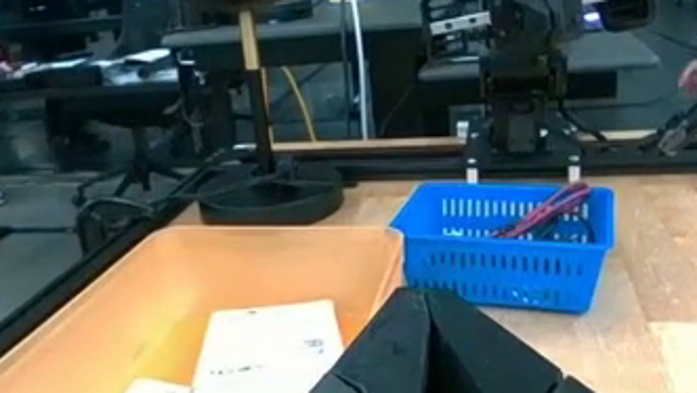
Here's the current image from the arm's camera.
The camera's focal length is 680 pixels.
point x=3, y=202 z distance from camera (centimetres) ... 364.5
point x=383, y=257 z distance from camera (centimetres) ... 46.8
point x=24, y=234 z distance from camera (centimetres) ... 319.9
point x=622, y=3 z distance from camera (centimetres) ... 55.7
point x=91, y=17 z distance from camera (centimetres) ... 357.5
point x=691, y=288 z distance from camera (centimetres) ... 48.5
